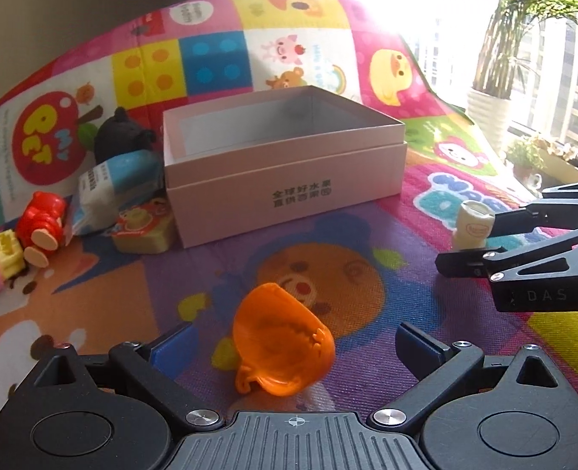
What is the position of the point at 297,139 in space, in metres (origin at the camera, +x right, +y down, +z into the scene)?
(0.006, -0.068, 0.221)

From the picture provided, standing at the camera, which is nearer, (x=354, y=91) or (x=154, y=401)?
(x=154, y=401)

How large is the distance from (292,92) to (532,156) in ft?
5.277

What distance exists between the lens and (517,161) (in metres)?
1.378

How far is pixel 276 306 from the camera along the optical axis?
123 mm

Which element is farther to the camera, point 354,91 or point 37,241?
point 354,91

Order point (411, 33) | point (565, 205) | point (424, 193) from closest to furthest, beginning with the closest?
point (565, 205)
point (424, 193)
point (411, 33)

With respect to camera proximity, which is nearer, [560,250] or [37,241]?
[560,250]

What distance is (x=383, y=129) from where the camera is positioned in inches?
9.48

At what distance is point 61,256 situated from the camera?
23.9cm

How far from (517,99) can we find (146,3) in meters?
1.848

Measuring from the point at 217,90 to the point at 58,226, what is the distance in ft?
0.953

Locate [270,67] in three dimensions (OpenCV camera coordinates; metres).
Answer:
(-0.029, -0.258, 0.441)

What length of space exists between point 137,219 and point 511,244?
0.302 m

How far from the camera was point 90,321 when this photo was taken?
18.1 cm

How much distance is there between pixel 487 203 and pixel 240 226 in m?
0.228

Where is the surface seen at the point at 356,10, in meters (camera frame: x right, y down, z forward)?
(0.124, -0.428, 0.484)

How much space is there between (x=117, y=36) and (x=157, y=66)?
10.5 cm

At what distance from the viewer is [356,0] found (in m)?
0.490

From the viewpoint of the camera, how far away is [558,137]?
1.318 m

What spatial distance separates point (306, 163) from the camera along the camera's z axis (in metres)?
0.230

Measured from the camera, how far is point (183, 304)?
0.192 metres

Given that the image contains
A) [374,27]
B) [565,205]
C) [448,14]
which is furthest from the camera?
[448,14]
